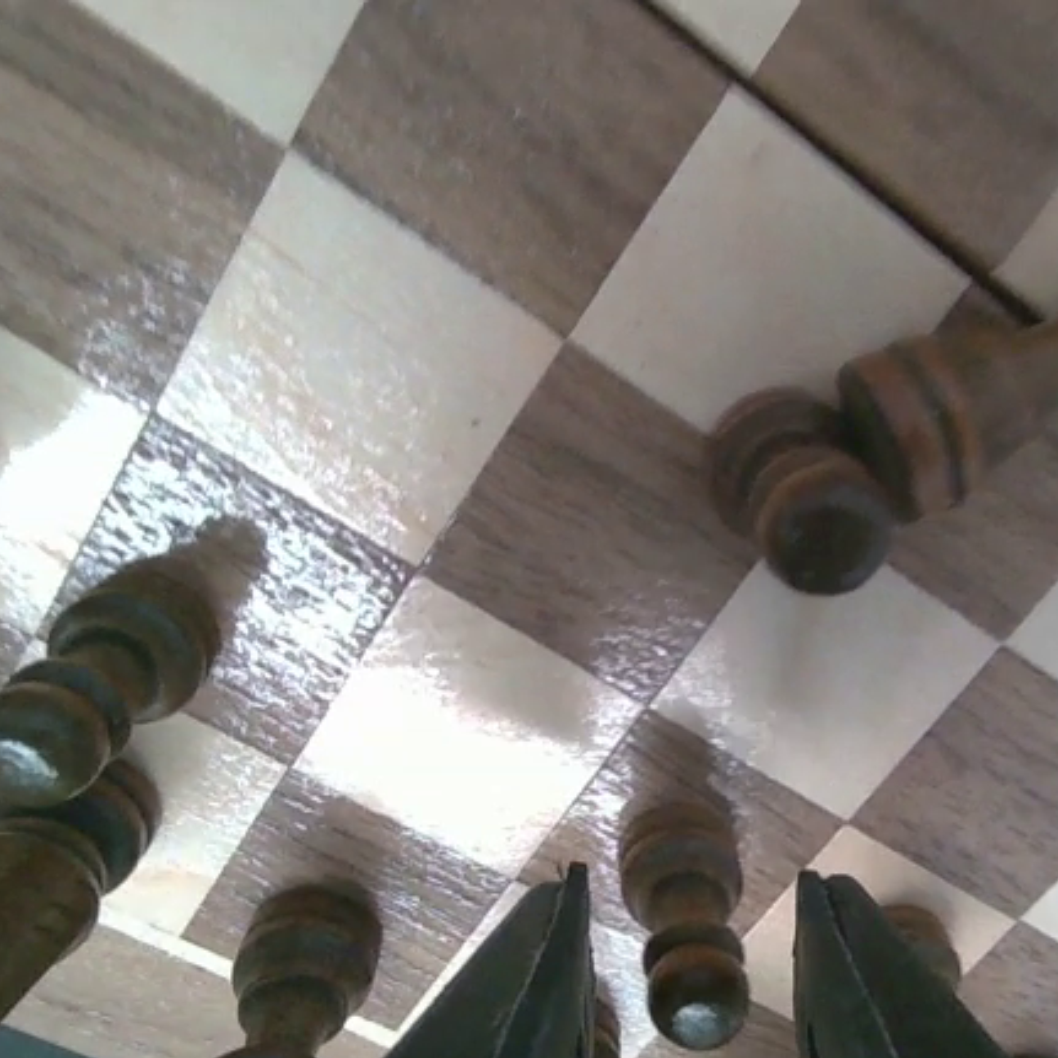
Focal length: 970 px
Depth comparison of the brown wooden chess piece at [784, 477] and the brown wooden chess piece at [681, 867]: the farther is the brown wooden chess piece at [681, 867].
